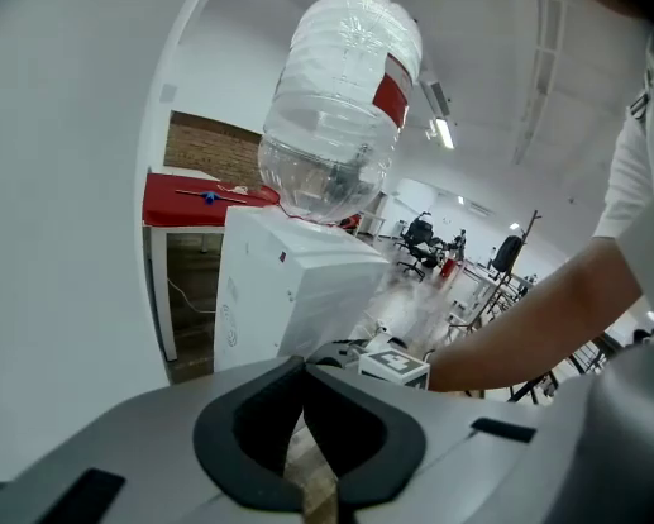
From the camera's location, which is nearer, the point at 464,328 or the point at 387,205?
the point at 464,328

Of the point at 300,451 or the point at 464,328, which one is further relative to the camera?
the point at 464,328

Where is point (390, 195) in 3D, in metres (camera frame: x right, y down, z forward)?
(1.778, -1.852, 5.186)

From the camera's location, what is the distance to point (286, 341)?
29.2cm

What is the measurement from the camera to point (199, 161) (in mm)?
1994

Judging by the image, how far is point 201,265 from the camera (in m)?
1.50

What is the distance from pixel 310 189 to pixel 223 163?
269.8cm

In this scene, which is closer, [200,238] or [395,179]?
[200,238]

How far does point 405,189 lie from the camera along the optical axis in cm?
505.1

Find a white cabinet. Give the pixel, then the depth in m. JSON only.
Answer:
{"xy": [289, 298], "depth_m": 0.256}

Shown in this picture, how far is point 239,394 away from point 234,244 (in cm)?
35.4

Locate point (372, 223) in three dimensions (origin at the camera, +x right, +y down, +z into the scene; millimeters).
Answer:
(1271, -1075, 5293)

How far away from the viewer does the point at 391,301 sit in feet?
7.55

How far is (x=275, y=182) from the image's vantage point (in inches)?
11.49

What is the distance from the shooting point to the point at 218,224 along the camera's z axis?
58.8 cm

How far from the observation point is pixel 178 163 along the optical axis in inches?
71.70

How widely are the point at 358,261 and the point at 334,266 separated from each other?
6.8 cm

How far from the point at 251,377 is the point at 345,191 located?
0.29m

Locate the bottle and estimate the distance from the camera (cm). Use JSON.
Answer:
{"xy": [339, 108], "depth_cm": 22.7}
